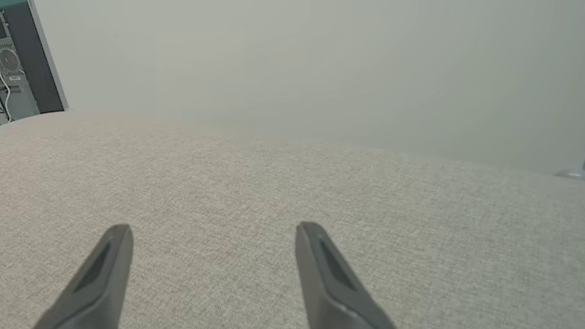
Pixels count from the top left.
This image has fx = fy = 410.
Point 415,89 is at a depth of 22.0 inches.
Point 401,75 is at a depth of 21.9 inches.
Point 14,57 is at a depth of 50.7 inches.
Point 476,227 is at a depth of 9.1 inches.
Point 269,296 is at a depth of 7.1 inches.
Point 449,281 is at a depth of 7.6 inches.
